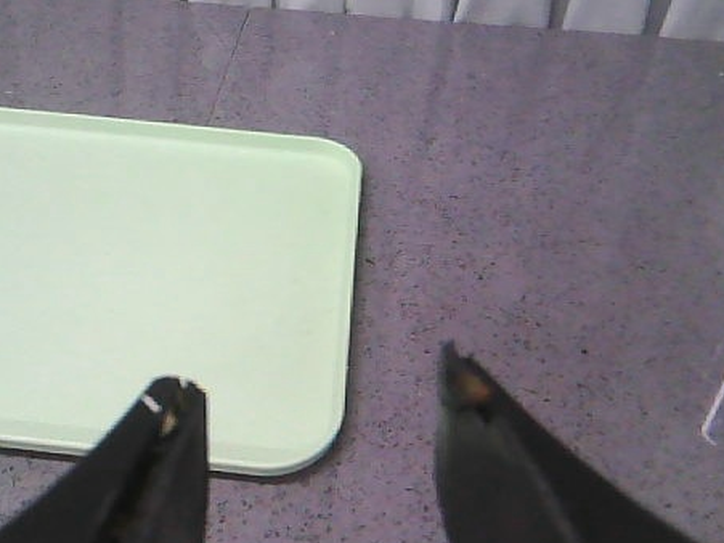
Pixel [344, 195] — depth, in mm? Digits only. 504
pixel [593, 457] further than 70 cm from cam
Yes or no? No
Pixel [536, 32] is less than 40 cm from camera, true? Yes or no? No
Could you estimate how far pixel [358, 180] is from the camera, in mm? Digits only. 504
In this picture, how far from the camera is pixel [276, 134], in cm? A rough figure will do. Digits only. 53
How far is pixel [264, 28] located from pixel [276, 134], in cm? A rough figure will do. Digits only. 20
